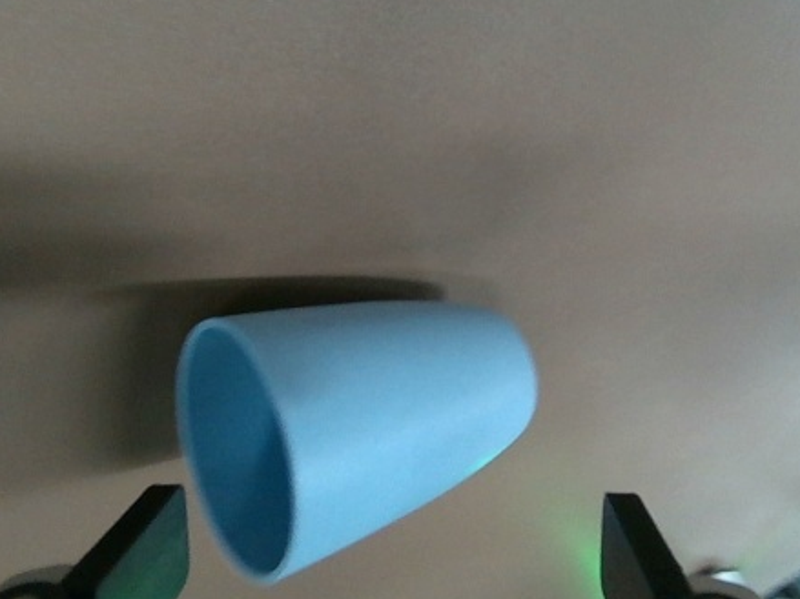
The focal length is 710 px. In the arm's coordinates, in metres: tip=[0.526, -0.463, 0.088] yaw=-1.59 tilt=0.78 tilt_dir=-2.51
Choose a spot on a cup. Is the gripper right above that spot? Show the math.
Cup: at (330, 419)
Going straight down, the gripper lands at: (362, 478)
Gap right in the picture ≈ -0.002 m
Gap up in the picture ≈ 0.016 m
Picture right, in the arm's axes = (cos(yaw), sin(yaw)) = (cos(-1.59), sin(-1.59)) = (-0.019, -1.000)
Picture up, in the arm's axes = (-sin(yaw), cos(yaw)) = (1.000, -0.019)
Move = gap right · picture right + gap up · picture up = -0.002 · (-0.019, -1.000) + 0.016 · (1.000, -0.019) = (0.016, 0.002) m
Target = tip + move = (0.526, -0.463) + (0.016, 0.002) = (0.542, -0.461) m
Length of the move = √(0.016² + 0.002²) = 0.016 m
Lined up (within 0.02 m)? 0.016 < 0.02, so yes
